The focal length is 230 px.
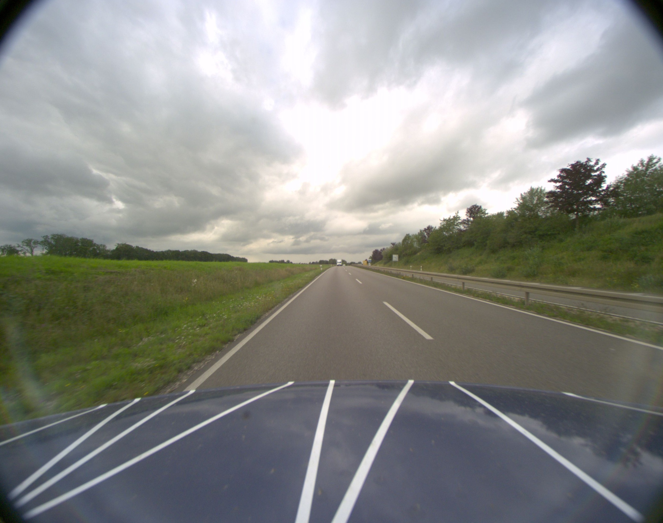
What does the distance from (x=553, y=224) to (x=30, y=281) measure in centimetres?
4092

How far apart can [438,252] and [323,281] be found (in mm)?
42137

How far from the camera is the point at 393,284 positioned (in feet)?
52.5

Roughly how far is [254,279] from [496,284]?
14.7m

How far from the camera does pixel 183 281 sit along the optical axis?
10.8m

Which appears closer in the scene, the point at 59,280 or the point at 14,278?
the point at 14,278

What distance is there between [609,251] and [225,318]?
28921mm

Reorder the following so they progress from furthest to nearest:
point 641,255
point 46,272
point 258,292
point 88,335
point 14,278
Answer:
point 641,255 → point 258,292 → point 46,272 → point 14,278 → point 88,335

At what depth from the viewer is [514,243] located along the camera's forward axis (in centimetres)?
3085

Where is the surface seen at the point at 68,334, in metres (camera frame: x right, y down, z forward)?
(-5.76, 1.54, 5.08)

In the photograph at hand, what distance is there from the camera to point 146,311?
709 centimetres

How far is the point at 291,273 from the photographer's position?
29.4 meters

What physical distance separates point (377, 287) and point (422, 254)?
57.0 metres

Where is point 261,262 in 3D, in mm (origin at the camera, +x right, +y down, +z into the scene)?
(-8835, -141, 28728)

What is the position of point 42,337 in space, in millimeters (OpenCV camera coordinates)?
(-5801, 1477, 4653)

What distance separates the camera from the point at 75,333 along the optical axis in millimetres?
5237

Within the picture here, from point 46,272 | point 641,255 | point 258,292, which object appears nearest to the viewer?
point 46,272

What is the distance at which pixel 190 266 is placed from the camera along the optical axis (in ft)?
44.5

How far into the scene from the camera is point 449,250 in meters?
49.3

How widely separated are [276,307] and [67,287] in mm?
5395

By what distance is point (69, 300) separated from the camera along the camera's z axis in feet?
19.0

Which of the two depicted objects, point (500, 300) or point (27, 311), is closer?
point (27, 311)

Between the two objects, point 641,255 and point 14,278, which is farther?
point 641,255
